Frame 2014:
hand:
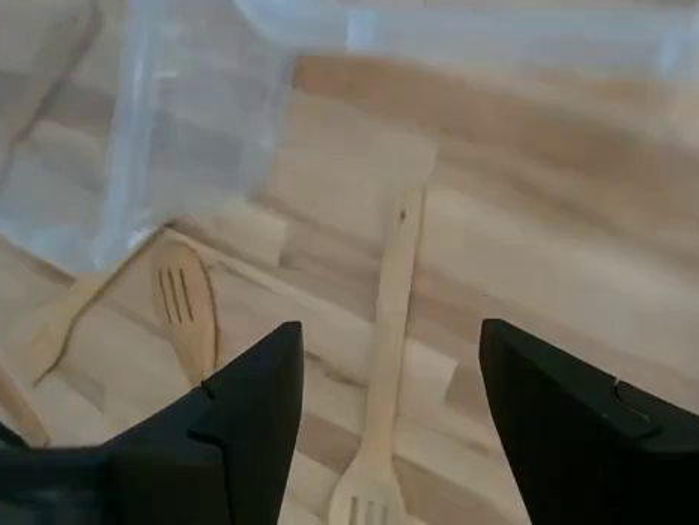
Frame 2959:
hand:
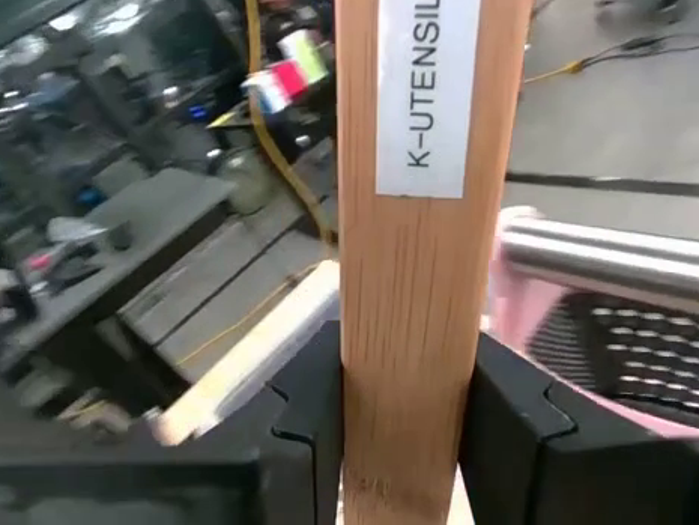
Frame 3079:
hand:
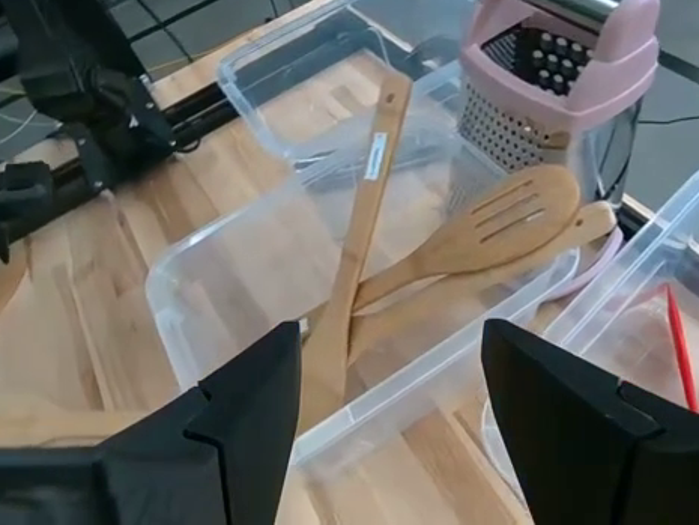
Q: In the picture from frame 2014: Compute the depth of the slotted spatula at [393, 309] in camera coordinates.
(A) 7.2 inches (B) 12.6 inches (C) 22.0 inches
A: B
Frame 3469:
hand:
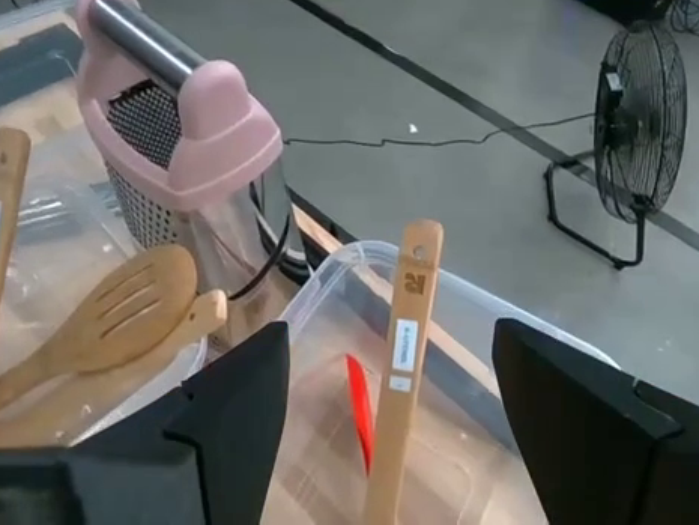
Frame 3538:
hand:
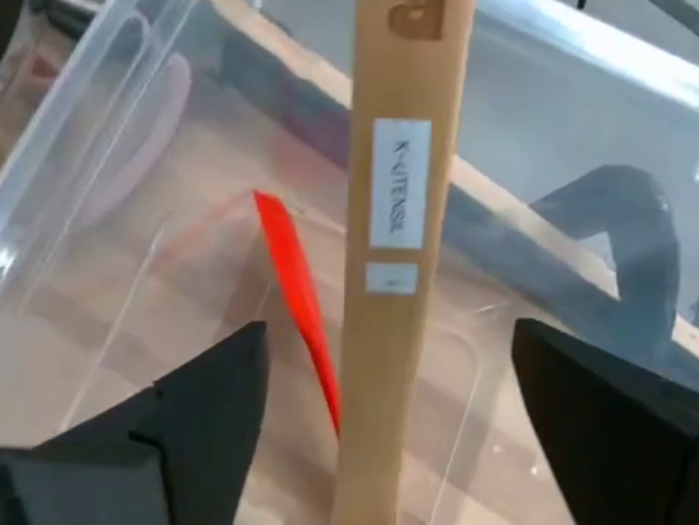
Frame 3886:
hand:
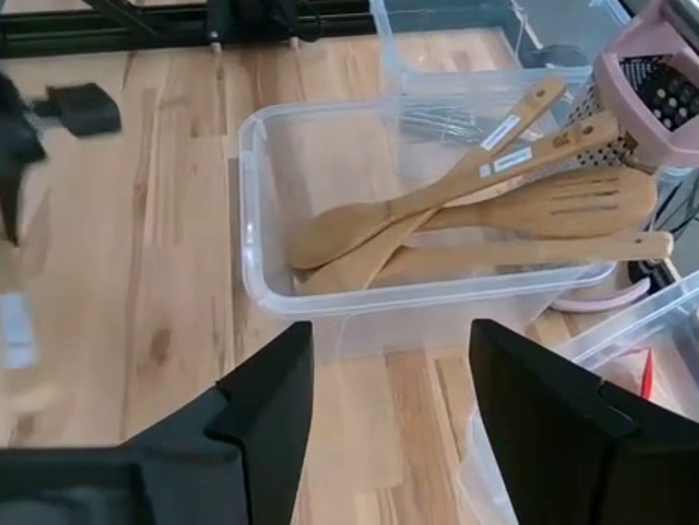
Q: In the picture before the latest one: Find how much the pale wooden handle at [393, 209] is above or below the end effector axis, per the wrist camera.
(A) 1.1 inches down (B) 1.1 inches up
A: B
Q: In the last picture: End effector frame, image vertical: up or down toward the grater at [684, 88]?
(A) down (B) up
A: B
